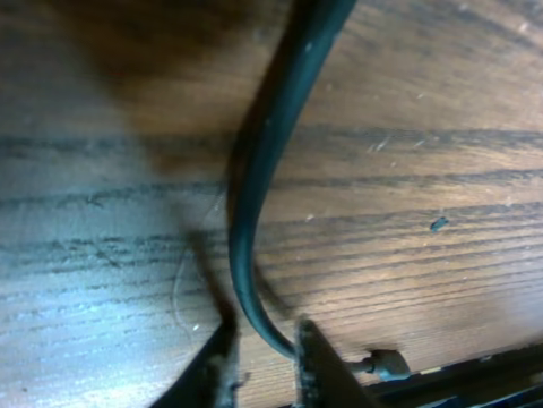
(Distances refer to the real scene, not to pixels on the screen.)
Prompt: Length of the straight line joining pixel column 377, row 209 and pixel column 336, row 342?
Response: 3.3 inches

Prompt: Compare the depth of pixel column 336, row 342 and pixel column 125, row 362; which is closer to the camera?
Response: Pixel column 125, row 362

Prompt: Compared with pixel column 455, row 240, is pixel column 414, row 324 closer to the camera?
Response: No

Prompt: At what distance from the camera does pixel column 377, row 209 appear?
Response: 2.8 inches

